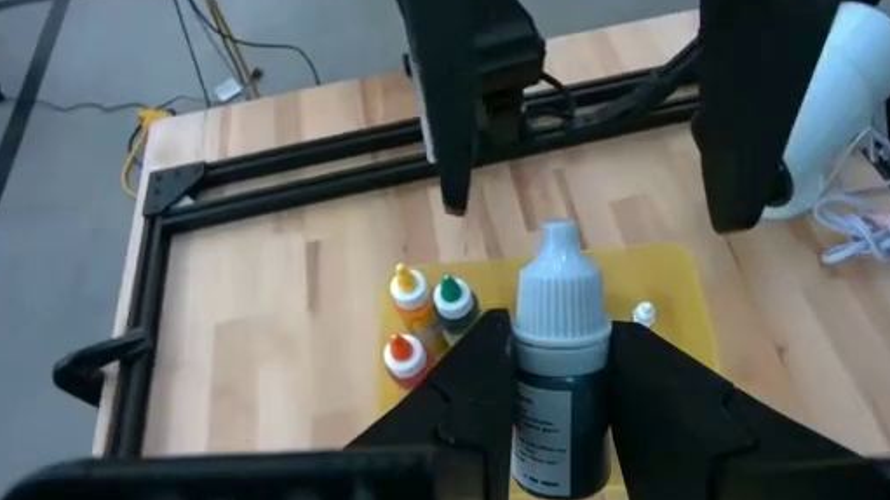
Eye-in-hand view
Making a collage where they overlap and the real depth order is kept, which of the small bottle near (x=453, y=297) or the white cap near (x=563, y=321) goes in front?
the white cap
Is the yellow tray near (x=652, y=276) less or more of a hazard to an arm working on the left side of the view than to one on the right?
less
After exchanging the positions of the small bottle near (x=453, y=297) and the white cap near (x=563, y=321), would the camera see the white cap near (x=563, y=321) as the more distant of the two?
yes
